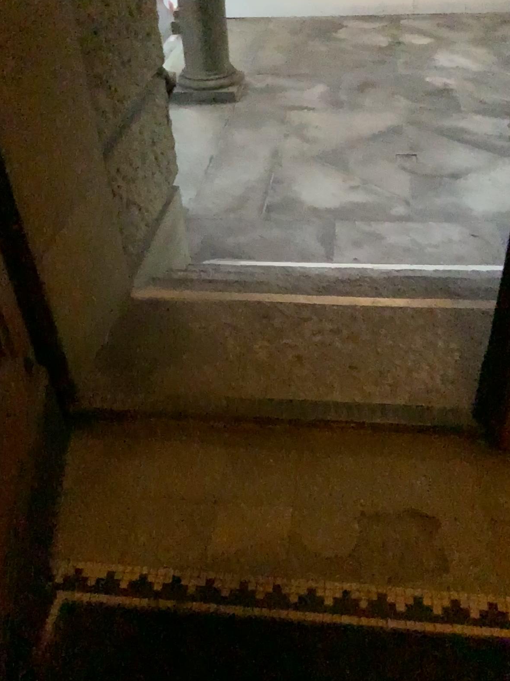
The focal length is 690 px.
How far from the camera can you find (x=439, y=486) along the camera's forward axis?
1789 mm

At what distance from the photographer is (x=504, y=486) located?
1766 mm

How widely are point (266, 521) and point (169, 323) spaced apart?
35.2 inches

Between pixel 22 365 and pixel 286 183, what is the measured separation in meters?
3.61

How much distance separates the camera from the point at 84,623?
1.54m

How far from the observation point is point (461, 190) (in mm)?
4686

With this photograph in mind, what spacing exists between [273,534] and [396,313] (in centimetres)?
98

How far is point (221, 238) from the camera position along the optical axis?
4.33 meters

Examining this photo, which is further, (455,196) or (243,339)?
(455,196)

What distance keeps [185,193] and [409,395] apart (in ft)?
10.6

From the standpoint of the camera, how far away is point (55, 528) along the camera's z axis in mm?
1749

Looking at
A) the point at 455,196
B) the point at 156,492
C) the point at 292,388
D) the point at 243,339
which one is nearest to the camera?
the point at 156,492

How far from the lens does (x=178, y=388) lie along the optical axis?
2090 mm

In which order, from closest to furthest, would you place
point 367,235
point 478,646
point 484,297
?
point 478,646 < point 484,297 < point 367,235

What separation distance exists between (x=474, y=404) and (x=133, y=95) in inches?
66.3

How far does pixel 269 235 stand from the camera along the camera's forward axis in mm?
4341

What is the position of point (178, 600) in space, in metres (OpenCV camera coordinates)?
(-0.17, 0.59, 1.57)

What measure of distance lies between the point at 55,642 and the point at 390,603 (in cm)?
74

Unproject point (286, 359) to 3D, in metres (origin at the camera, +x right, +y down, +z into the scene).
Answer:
(0.10, 0.06, 2.19)

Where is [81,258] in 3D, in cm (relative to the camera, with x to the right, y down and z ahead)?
(-53, -25, 210)

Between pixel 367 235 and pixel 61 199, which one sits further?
pixel 367 235

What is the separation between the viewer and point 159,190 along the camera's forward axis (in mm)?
3036

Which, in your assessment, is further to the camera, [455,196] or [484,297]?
[455,196]
